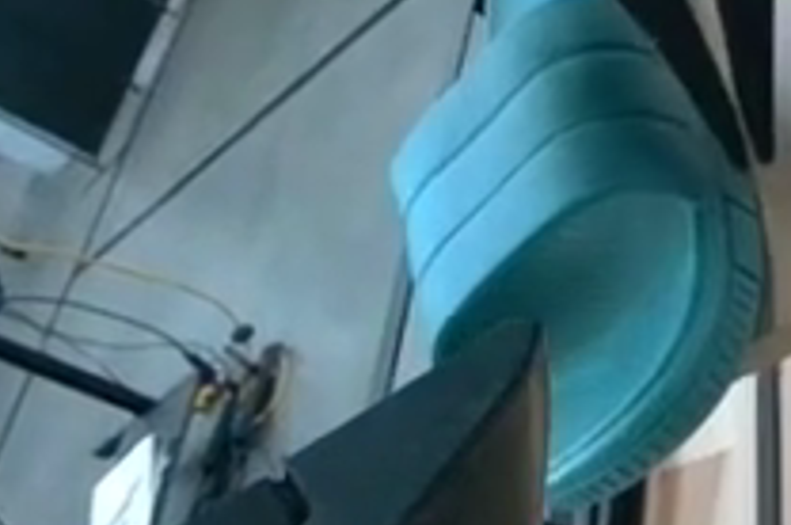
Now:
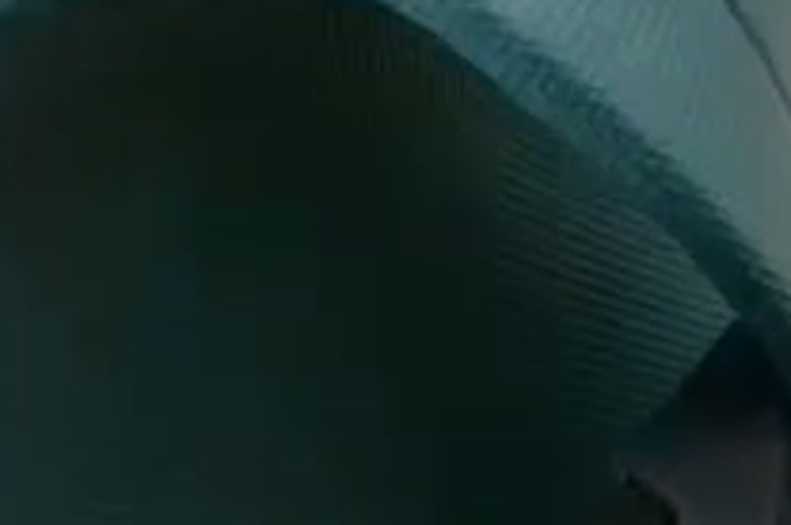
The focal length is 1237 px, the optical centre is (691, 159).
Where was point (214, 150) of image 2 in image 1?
out of view
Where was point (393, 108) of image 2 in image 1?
out of view
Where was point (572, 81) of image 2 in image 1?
moved
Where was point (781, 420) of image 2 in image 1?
on the gripper
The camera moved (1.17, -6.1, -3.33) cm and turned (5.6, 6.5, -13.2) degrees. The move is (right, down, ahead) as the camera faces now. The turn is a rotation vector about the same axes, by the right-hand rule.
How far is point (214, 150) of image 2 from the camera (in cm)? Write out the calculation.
In image 1: out of view, so can't triangulate
Depth by eye: about 12.2 cm
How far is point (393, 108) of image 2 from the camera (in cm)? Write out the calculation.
In image 1: out of view, so can't triangulate
Depth by eye: about 12.9 cm
